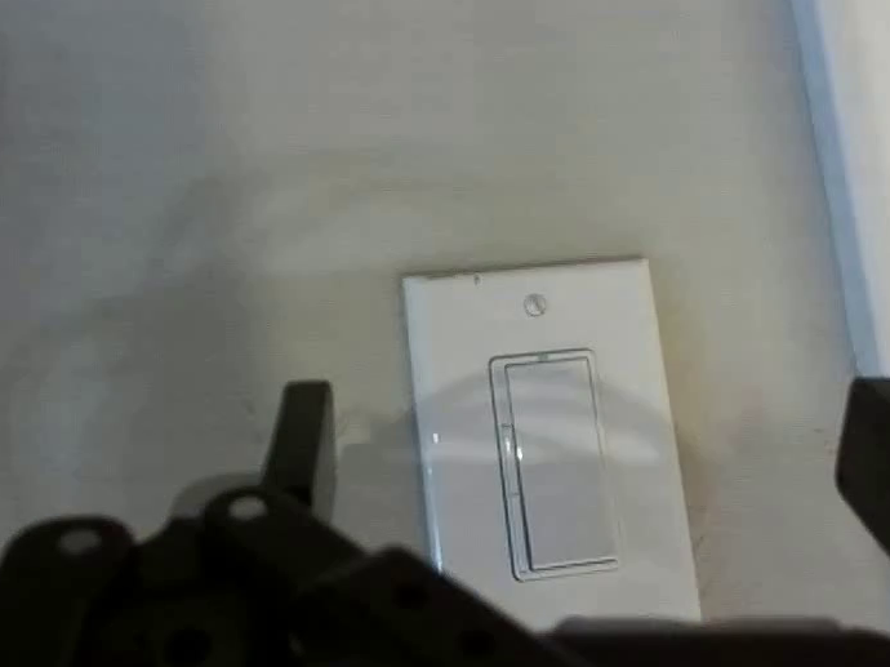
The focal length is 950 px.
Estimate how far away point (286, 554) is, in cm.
10.7
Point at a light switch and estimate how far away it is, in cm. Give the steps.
Pixel: (557, 506)
Endpoints: (540, 354), (566, 573)
Apparent size = sqrt((566 - 540)**2 + (573 - 354)**2) = 221 px
True size ~ 6.5 cm
Depth = focal length * true size / apparent size = 950 * 6.5 / 221 = 27.9 cm
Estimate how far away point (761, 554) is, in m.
0.294
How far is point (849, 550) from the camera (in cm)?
30.0
